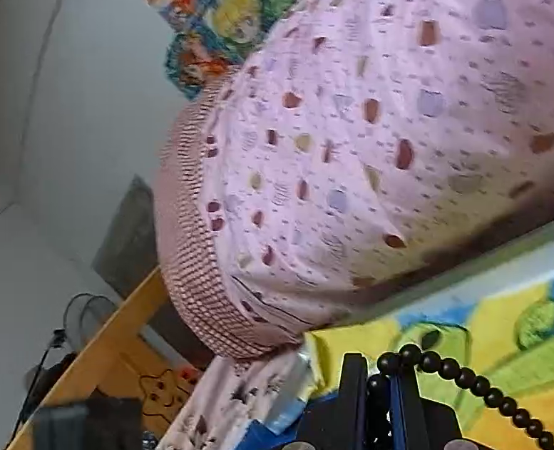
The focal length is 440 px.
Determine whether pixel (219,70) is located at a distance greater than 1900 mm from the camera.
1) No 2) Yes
1

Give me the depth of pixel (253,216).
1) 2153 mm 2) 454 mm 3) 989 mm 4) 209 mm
2

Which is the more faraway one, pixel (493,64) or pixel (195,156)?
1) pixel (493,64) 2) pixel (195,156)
2

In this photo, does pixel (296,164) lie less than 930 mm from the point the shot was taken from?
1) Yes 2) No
1

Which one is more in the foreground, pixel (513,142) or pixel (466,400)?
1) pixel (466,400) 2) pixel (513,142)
2

